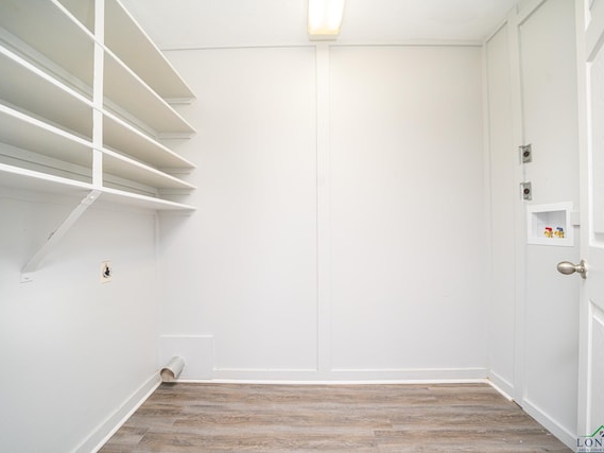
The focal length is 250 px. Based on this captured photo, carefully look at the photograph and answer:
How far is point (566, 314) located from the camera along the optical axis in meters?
1.25

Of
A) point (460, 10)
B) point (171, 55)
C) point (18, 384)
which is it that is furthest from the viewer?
point (171, 55)

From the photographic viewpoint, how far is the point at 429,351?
5.80ft

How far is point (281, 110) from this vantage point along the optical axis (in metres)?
1.83

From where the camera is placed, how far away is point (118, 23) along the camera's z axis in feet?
3.86

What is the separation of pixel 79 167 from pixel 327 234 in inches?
56.6

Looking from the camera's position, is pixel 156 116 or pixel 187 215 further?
pixel 187 215

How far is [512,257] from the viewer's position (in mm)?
1558

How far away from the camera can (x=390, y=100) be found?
1813mm

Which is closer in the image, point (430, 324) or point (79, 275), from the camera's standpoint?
point (79, 275)

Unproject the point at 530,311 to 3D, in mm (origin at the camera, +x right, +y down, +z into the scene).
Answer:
(1361, 506, 1428)

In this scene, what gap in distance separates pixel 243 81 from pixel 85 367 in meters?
2.00

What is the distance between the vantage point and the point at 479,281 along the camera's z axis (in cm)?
176

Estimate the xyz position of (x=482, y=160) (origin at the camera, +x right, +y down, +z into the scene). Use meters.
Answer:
(1.33, -0.48, 1.78)

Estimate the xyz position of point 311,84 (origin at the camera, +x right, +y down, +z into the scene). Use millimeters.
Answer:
(75, -1057, 1827)

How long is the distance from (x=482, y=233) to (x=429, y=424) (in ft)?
4.23

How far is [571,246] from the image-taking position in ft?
4.00

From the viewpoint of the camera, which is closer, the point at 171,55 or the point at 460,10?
the point at 460,10

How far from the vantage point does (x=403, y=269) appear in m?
1.79

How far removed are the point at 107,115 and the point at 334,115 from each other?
1369 mm

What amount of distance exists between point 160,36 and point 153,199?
52.6 inches

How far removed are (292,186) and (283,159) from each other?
208 mm

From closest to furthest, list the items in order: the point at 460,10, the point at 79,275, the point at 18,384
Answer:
the point at 18,384 → the point at 79,275 → the point at 460,10
